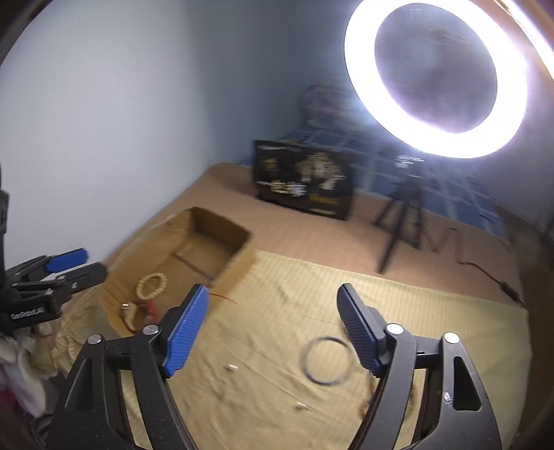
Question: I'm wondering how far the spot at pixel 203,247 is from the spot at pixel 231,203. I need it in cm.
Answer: 16.2 cm.

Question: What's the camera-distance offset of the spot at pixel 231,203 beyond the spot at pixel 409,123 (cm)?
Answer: 29.2 cm.

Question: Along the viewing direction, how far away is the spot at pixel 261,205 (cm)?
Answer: 50.3 cm.

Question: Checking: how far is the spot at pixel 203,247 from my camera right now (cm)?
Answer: 39.3 cm.

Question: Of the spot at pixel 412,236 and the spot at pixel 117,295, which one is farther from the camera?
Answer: The spot at pixel 412,236.

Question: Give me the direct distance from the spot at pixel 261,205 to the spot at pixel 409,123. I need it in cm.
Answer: 36.4 cm.

